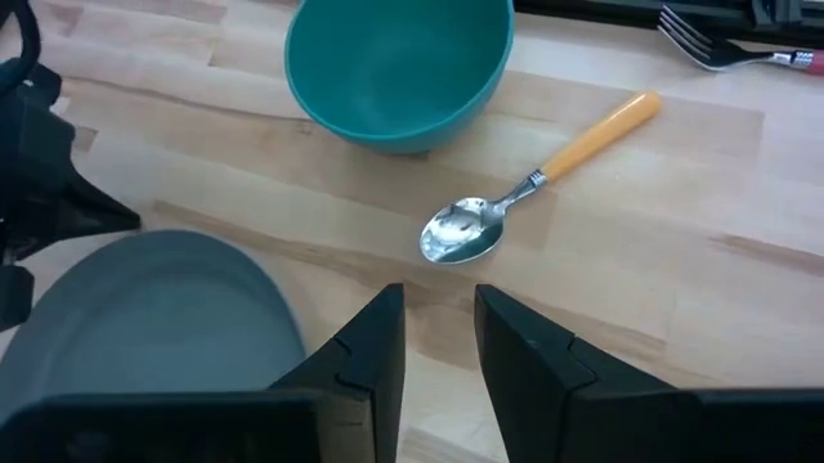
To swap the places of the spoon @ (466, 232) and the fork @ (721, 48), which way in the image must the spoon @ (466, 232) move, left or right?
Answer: right
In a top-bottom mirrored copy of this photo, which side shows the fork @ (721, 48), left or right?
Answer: right
